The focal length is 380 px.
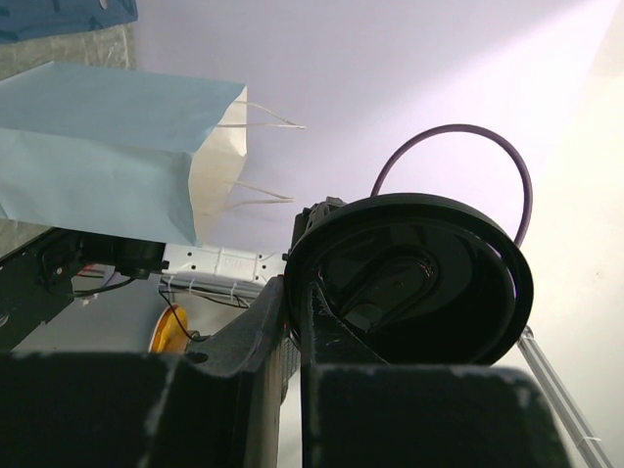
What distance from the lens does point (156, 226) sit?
1.334 ft

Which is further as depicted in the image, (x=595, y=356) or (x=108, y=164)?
(x=595, y=356)

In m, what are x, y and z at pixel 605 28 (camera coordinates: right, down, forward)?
(0.530, -0.370, 0.691)

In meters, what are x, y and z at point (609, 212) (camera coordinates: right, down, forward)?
(0.660, -0.047, 0.843)

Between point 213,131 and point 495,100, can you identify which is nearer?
point 213,131

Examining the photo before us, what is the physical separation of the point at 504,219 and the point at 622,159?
25.3 centimetres

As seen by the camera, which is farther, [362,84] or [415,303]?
[362,84]

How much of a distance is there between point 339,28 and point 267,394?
2.495 ft

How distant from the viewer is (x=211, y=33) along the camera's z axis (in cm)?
74.3

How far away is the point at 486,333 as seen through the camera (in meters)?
0.151

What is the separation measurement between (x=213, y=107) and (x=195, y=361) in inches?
16.26

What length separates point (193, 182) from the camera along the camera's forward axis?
0.378m

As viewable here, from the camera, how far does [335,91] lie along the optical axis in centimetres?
77.3

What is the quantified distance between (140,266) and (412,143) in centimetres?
57.4

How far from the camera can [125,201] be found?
39.1cm

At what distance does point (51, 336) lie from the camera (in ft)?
1.898

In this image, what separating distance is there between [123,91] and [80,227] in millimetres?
167

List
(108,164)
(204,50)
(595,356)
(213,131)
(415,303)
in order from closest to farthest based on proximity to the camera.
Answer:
(415,303), (108,164), (213,131), (204,50), (595,356)

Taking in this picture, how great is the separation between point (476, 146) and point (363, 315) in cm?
74.8

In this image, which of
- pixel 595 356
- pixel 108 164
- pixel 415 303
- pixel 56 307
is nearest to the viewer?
pixel 415 303

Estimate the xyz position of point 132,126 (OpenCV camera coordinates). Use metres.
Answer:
(-0.179, -0.107, 0.380)

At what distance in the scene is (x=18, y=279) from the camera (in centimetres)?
49.9

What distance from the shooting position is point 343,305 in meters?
0.166
